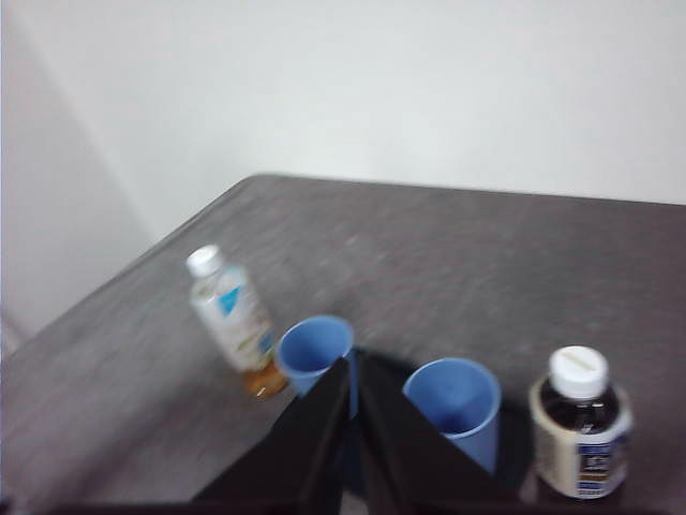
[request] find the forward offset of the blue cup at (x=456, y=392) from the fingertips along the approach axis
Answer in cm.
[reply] 28.6
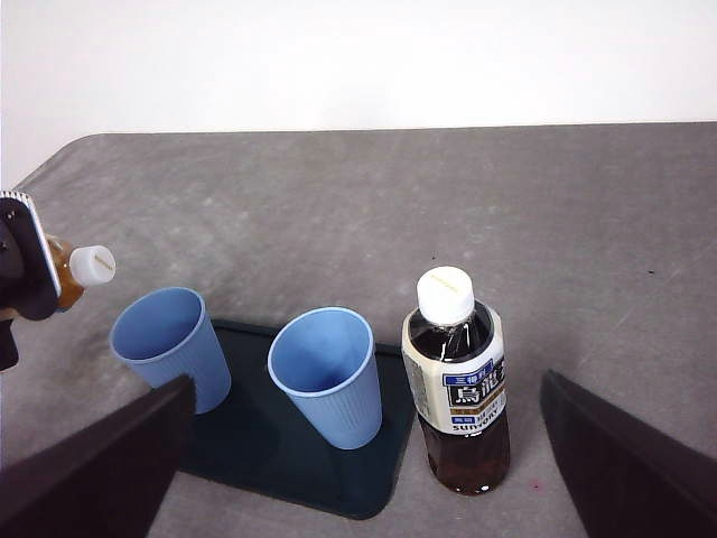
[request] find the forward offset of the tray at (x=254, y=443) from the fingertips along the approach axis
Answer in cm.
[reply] 26.3
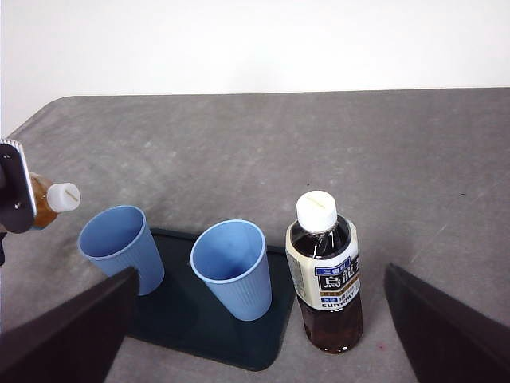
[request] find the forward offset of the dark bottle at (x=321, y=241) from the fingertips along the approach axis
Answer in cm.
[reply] 14.6
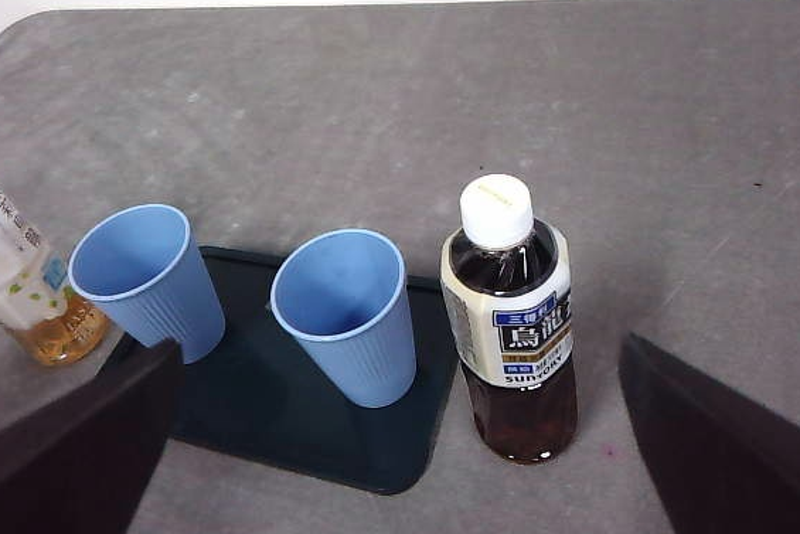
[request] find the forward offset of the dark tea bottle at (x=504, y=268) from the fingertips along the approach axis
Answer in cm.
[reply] 14.7
